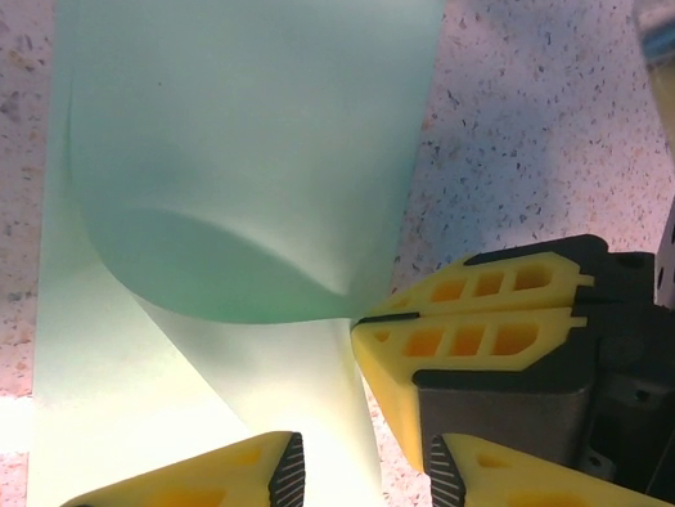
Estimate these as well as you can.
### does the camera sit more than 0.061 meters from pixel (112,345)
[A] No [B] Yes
B

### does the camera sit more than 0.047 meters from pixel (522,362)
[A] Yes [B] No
A

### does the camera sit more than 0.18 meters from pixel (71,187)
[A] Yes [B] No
B

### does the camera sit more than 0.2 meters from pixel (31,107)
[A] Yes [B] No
B

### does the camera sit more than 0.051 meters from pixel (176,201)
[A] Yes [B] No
A

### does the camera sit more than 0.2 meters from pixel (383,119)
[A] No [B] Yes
A

